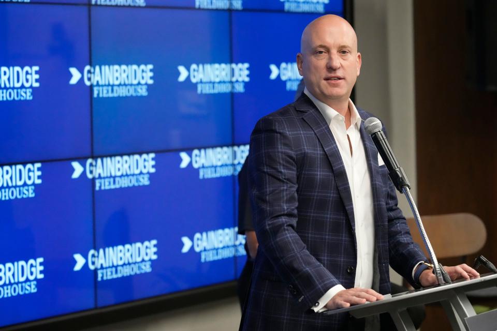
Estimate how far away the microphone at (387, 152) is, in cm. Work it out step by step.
Edge pixels: (369, 117), (404, 188)
Actual span across the view ≈ 19.6 cm
Span in pixels = sqrt((404 - 369)^2 + (188 - 117)^2) = 79 px
Focal length ≈ 1360 px
Depth = focal length * actual span / span in pixels = 1360 * 19.6 / 79 = 337.4 cm
